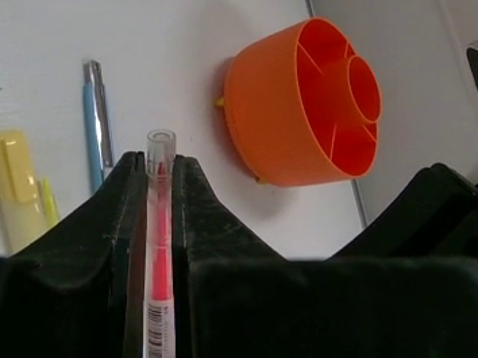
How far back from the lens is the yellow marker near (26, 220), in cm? 31.2 centimetres
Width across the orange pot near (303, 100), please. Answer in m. 0.144 metres
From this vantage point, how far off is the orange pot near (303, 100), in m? 0.467 metres
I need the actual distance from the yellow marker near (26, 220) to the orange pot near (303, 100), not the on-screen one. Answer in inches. 10.3 inches
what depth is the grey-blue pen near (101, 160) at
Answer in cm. 37.1 centimetres
